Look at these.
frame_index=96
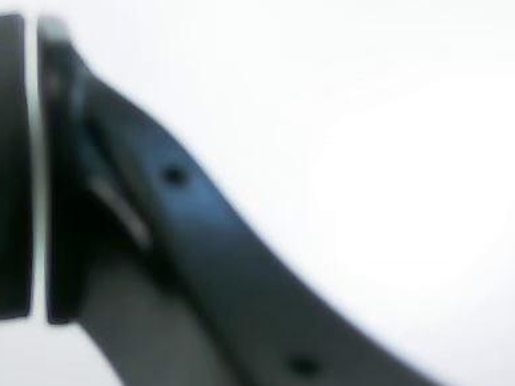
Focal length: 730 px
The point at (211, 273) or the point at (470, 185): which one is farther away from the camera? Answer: The point at (470, 185).
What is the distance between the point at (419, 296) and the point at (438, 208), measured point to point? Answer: 0.030 m.
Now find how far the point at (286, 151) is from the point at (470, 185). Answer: 0.059 m.
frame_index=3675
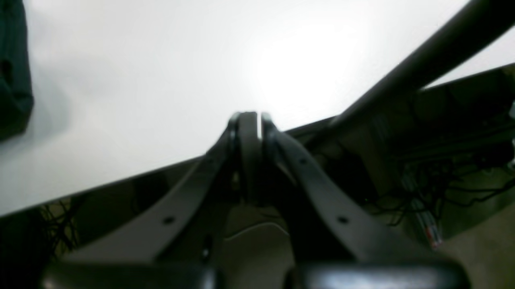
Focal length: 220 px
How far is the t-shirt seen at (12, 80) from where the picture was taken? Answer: 0.197 m.
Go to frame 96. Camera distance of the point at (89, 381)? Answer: 0.194 m.
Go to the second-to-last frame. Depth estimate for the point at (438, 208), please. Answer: 0.252 m.
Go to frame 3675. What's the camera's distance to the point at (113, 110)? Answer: 0.210 m.
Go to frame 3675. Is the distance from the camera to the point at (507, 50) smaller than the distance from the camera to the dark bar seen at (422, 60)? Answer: No.
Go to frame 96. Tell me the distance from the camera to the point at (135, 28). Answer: 0.236 m.
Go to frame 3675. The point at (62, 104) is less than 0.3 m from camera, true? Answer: Yes.
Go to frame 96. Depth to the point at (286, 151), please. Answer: 0.240 m.
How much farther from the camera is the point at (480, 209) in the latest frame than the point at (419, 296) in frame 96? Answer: 0.792 m.
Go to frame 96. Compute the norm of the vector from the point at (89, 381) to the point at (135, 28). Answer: 0.112 m.
